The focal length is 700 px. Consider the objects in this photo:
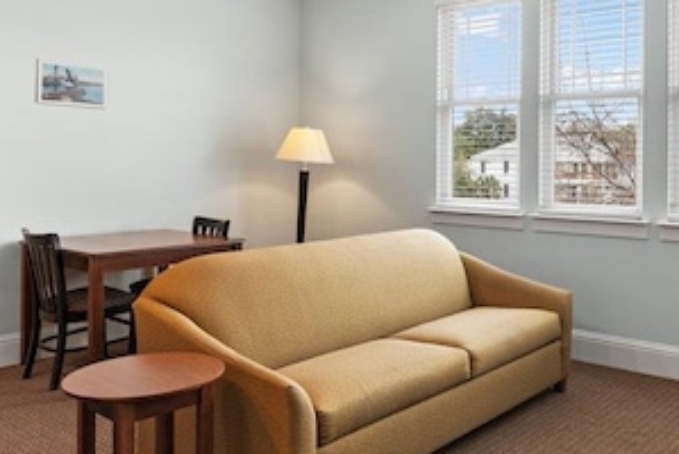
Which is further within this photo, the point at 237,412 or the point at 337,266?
the point at 337,266

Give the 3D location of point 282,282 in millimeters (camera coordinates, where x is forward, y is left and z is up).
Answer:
(3096, 220, -227)

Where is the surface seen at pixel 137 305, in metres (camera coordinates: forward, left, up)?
(2.94, 0.75, -0.29)

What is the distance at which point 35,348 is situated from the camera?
4568 millimetres

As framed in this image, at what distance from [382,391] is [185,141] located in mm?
3358

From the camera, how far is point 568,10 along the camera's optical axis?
169 inches

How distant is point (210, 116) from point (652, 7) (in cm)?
341

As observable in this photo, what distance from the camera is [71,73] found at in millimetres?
4932

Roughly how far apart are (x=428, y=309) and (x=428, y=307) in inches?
0.5

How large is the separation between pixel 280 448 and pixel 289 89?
417cm

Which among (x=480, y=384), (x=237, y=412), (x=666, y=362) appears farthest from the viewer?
(x=666, y=362)

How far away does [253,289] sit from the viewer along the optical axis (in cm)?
297

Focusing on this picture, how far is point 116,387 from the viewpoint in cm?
226

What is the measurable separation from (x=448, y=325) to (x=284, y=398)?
4.41ft

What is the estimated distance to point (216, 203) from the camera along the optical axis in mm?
5766

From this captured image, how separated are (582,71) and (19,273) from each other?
379 cm

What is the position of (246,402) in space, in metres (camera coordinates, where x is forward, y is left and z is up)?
(2.53, 0.29, -0.58)

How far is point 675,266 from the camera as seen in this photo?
383 cm

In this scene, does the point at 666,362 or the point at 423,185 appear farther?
the point at 423,185

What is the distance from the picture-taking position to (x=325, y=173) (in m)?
6.00

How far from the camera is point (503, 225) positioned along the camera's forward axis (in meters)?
4.74

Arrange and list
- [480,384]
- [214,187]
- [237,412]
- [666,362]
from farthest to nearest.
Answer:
[214,187], [666,362], [480,384], [237,412]
